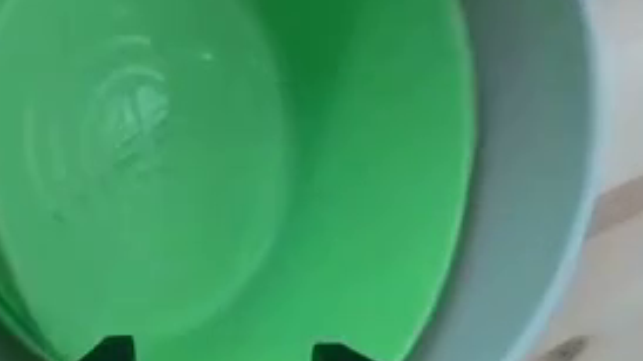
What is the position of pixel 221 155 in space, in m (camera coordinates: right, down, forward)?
(-0.025, -0.006, 0.191)

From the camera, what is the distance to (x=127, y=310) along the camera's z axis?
0.174 meters

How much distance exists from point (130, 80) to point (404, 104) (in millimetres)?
64

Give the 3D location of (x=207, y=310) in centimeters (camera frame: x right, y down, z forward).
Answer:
(-2.8, 3.2, 18.5)

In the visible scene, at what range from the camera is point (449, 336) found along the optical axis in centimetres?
17.6

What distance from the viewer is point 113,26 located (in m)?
0.176

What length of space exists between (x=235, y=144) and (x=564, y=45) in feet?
0.248

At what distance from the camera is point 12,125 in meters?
0.160

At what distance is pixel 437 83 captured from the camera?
0.182 meters

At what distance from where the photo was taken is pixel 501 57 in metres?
0.185

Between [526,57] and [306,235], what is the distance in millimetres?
63

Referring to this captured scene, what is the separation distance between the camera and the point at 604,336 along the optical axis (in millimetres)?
292

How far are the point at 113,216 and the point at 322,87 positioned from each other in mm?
60

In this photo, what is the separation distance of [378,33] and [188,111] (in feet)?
0.157

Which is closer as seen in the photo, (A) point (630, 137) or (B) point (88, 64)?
(B) point (88, 64)

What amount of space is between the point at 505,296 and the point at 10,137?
0.114 metres

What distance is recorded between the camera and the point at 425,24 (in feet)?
0.587

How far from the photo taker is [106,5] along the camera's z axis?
17.4 cm

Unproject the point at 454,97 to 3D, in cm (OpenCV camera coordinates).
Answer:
(2.8, -1.8, 18.1)

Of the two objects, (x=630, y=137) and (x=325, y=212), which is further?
(x=630, y=137)
